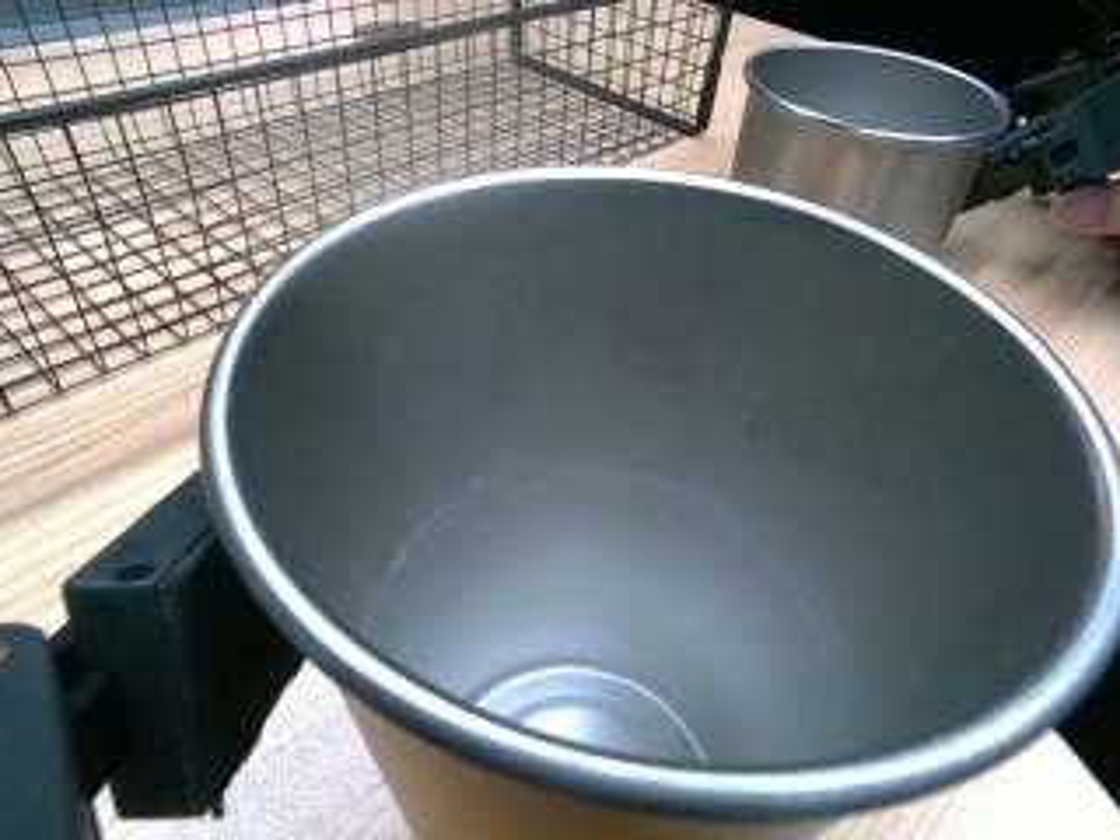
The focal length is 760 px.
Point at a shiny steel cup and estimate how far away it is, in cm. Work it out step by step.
Location: (887, 141)
Edges: (749, 88), (975, 173)
Size in pixels = sqrt((975 - 749)^2 + (173 - 88)^2) = 241 px
Physical size: about 6.8 cm
Depth = focal length * physical size / size in pixels = 760 * 6.8 / 241 = 21.4 cm
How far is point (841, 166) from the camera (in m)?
0.209
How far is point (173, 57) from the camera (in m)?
0.429
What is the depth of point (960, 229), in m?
0.349
